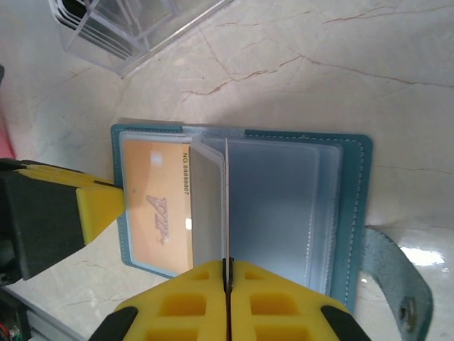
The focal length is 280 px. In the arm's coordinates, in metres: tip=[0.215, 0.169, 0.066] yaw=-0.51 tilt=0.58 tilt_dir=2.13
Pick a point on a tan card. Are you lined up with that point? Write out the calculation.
Tan card: at (154, 166)
Going straight down, the gripper lands at: (280, 225)
Gap right in the image ≈ -0.080 m
Gap up in the image ≈ 0.023 m
Image right, in the arm's axes = (cos(yaw), sin(yaw)) = (cos(-0.51), sin(-0.51)) = (0.873, -0.488)
Image up, in the arm's axes = (-sin(yaw), cos(yaw)) = (0.488, 0.873)
Move = gap right · image right + gap up · image up = -0.080 · (0.873, -0.488) + 0.023 · (0.488, 0.873) = (-0.059, 0.059) m
New position = tip + move = (0.215, 0.169) + (-0.059, 0.059) = (0.156, 0.228) m
Distance to move = √((-0.059)² + 0.059²) = 0.083 m
Lined up (within 0.02 m)? 0.083 ≥ 0.02, so no
